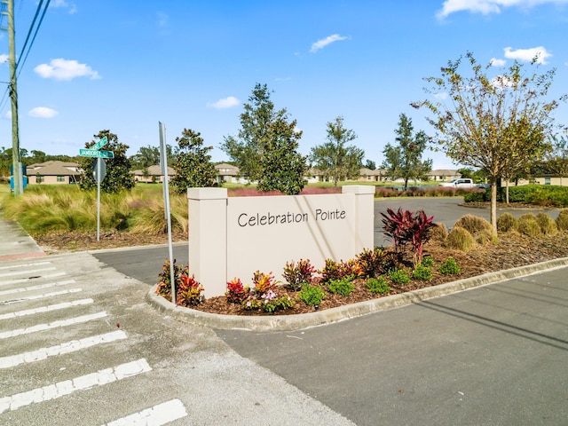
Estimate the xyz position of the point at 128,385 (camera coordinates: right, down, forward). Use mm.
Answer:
(-1428, 1583, 3588)

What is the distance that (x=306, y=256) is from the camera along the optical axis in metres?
6.99

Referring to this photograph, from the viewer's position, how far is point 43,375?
383cm

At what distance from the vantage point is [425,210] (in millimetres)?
24500

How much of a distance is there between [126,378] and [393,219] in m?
5.47

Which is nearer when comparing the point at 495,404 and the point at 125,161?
the point at 495,404

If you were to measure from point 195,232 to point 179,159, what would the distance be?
49.3ft

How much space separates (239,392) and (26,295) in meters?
5.26

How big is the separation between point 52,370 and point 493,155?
1082 cm

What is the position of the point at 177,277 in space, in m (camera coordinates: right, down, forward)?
(-1.70, 1.03, 6.28)

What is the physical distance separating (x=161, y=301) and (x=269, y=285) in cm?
168

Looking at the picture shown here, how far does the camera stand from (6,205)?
21.5 m

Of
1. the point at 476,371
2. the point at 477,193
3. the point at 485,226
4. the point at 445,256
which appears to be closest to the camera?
the point at 476,371

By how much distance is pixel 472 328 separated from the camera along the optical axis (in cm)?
496

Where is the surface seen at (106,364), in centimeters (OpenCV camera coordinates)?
(-184, 156, 404)

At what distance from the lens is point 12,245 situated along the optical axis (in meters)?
12.0

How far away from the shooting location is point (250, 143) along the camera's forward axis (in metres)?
36.9

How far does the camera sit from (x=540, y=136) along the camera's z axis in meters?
10.1

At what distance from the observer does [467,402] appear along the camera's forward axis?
3.27 m

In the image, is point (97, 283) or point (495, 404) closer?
point (495, 404)

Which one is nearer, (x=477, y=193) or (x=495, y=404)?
(x=495, y=404)

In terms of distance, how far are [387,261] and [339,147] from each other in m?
34.6

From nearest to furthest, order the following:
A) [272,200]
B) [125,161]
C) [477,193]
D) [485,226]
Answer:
[272,200]
[485,226]
[125,161]
[477,193]
